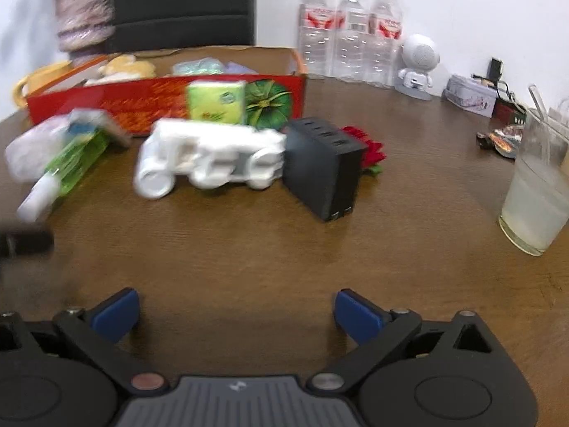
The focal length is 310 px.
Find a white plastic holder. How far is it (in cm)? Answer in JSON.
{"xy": [214, 160], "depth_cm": 20.5}
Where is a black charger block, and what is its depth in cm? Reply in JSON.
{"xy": [323, 166], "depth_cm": 19.1}
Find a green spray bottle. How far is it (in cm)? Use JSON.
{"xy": [69, 168], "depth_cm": 23.1}
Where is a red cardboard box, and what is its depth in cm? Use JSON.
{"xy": [139, 102], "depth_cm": 28.3}
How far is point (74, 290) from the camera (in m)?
0.16
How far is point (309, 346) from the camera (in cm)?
13.6
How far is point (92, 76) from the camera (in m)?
0.42
